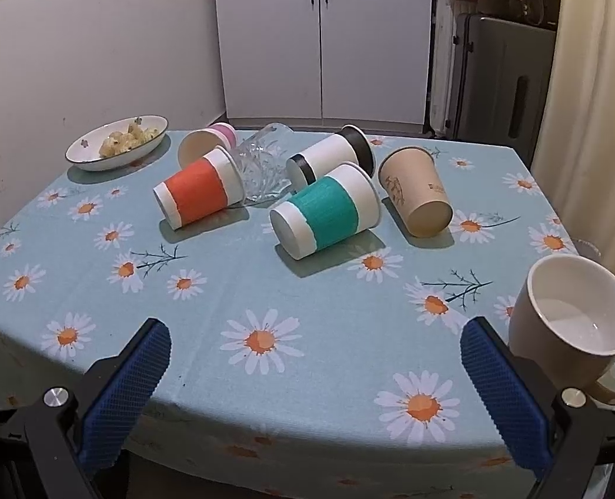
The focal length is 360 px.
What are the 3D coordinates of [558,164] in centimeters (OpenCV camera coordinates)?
(87.4, -27.9, 100.9)

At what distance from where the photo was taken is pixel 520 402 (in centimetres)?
7.0

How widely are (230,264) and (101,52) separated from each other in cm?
95.4

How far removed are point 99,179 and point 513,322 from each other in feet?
1.94

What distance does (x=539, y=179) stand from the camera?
108.5 cm

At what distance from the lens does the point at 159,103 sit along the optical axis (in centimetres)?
122.1

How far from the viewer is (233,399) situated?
23.9cm

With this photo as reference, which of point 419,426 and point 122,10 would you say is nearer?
point 419,426

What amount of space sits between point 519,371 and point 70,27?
112.8 cm

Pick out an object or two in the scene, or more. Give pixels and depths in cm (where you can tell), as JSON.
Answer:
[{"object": "orange-sleeved cup", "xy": [199, 191], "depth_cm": 37.6}, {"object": "beige mug", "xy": [576, 324], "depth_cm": 24.0}, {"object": "pink cup", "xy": [206, 142]}, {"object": "clear glass", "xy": [261, 162]}, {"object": "brown paper cup", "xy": [416, 191], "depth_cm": 35.0}, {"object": "teal-sleeved cup", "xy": [326, 214], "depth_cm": 32.7}]

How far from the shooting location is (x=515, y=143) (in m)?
1.08

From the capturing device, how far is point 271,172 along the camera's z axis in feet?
1.39

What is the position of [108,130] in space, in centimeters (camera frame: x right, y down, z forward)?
(-40.8, -23.6, 62.8)

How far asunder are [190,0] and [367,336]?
158.9cm

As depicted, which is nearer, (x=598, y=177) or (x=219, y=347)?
(x=219, y=347)

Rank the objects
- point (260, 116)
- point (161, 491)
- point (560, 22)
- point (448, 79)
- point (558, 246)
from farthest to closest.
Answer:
point (260, 116) → point (448, 79) → point (560, 22) → point (161, 491) → point (558, 246)

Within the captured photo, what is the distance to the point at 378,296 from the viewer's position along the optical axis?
311mm

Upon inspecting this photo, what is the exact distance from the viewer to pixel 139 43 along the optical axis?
1007 mm
